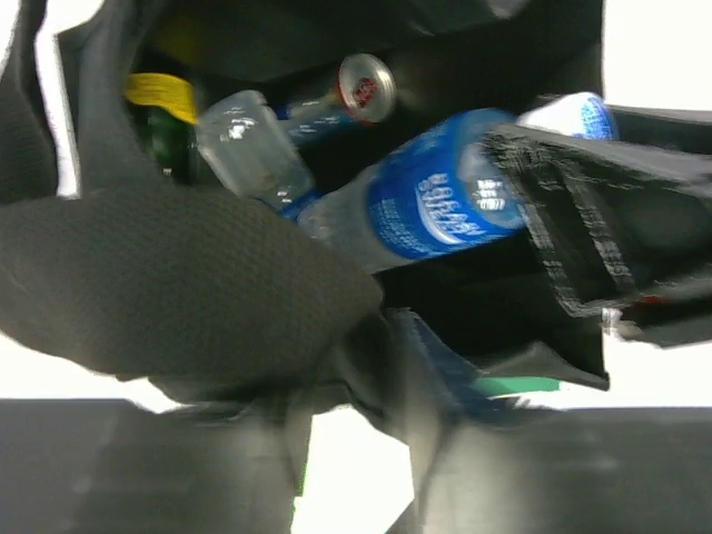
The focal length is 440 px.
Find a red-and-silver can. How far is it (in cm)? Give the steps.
Location: (357, 95)
Edges: (290, 136), (390, 72)
Apparent size = sqrt((390 - 290)^2 + (136 - 72)^2) = 119 px
True size ≈ 9.6 cm
Distance = focal length * true size / apparent size = 440 * 9.6 / 119 = 35.5 cm
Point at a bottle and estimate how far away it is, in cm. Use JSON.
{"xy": [434, 199], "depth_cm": 20.5}
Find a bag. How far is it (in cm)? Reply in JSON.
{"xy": [184, 288], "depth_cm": 8.0}
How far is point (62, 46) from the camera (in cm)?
31.0
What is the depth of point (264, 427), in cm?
6.3
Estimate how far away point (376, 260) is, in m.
0.259
